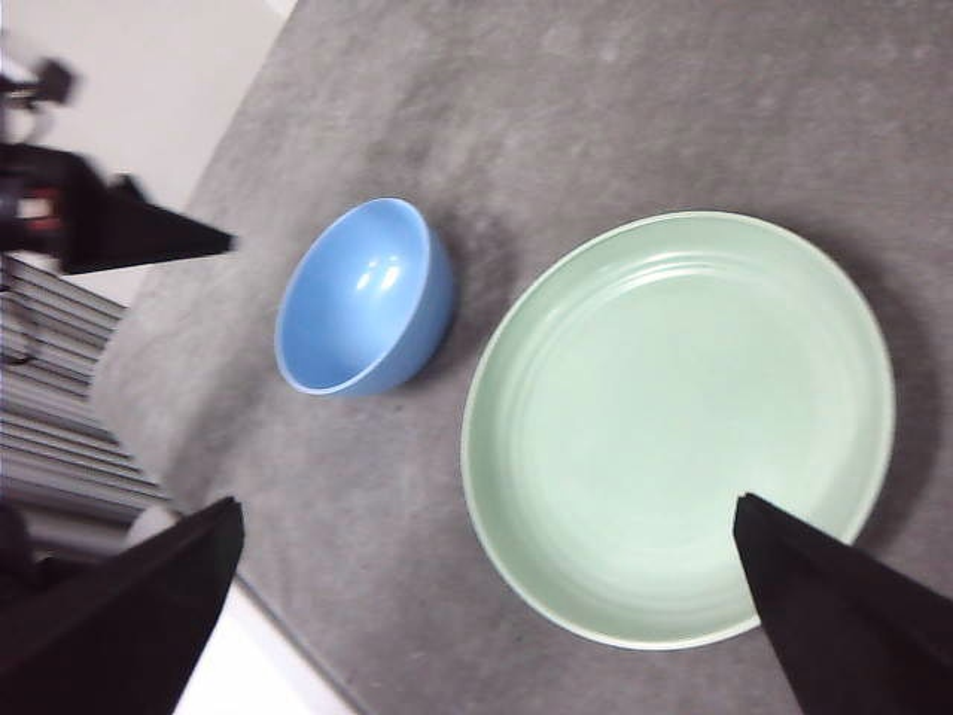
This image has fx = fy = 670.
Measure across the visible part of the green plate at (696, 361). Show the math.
True size ≈ 19.4 cm
Edge pixels: (505, 577), (847, 275)
Apparent size = √((847 - 505)² + (577 - 275)²) = 456 px
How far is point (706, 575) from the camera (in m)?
0.281
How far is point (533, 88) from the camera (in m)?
0.476
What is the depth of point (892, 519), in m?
0.252
